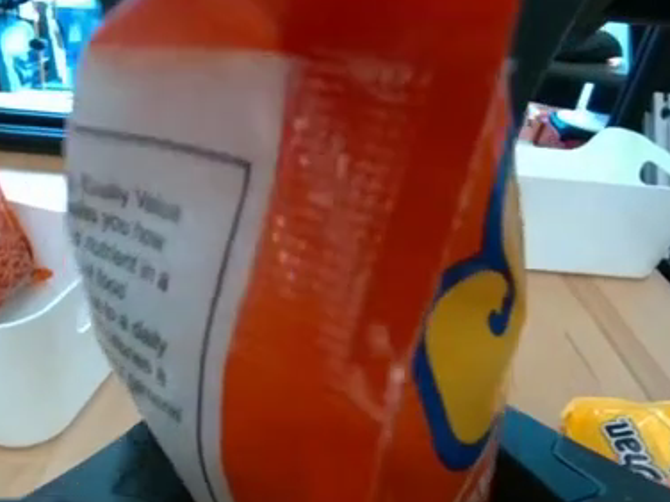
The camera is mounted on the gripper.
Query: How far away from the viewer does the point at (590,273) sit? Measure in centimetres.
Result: 48.5
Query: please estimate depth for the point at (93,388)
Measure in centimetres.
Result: 29.3
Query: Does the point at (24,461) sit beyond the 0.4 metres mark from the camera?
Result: no
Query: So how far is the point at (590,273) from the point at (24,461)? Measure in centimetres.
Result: 42.7
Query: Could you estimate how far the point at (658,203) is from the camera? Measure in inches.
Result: 17.7
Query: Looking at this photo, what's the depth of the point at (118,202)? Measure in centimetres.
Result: 6.1
